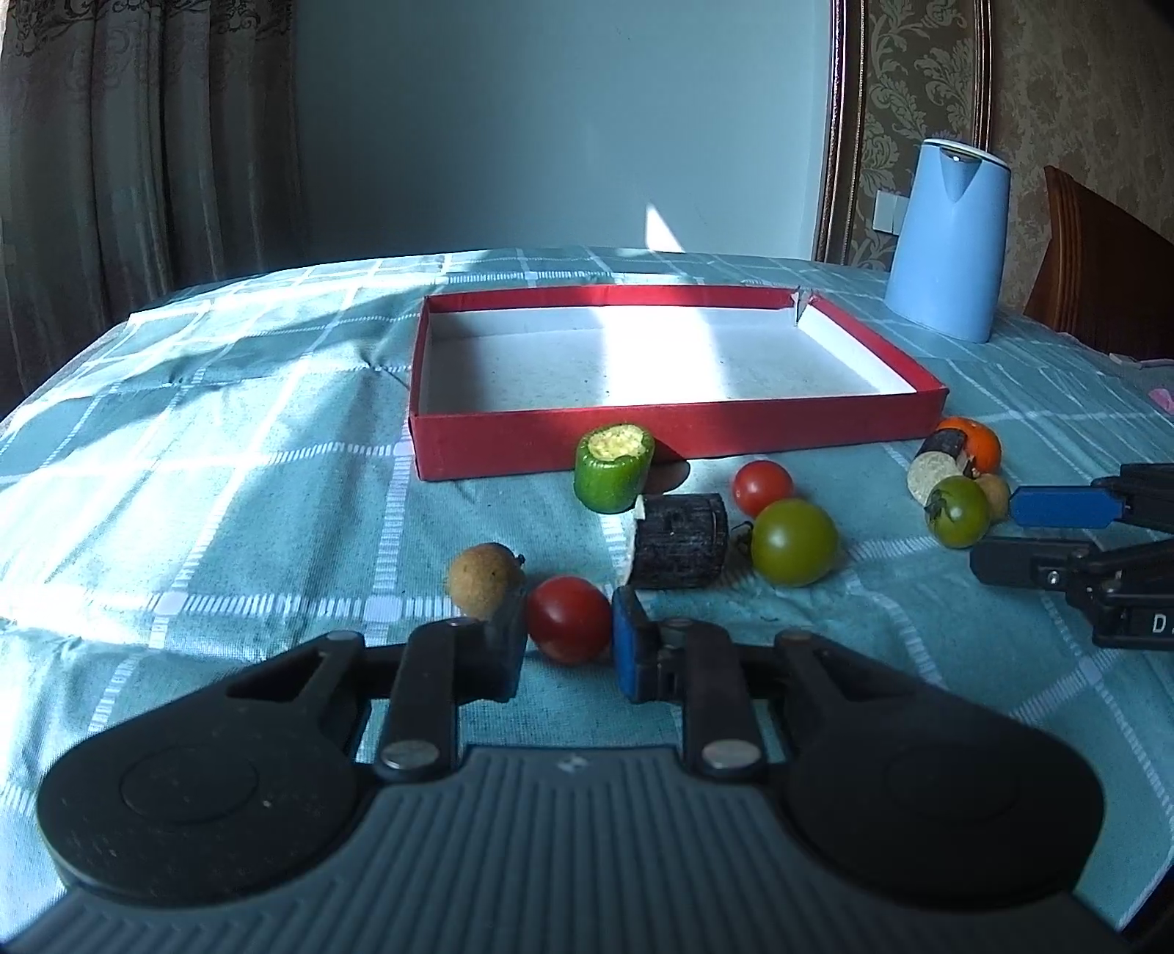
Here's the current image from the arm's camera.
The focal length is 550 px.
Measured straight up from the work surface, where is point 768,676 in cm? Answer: 6.6 cm.
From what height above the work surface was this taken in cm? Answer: 14.5 cm.
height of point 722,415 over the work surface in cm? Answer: 2.6 cm.
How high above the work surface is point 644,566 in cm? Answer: 1.7 cm.
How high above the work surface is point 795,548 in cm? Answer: 2.0 cm.
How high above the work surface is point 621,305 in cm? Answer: 2.0 cm.
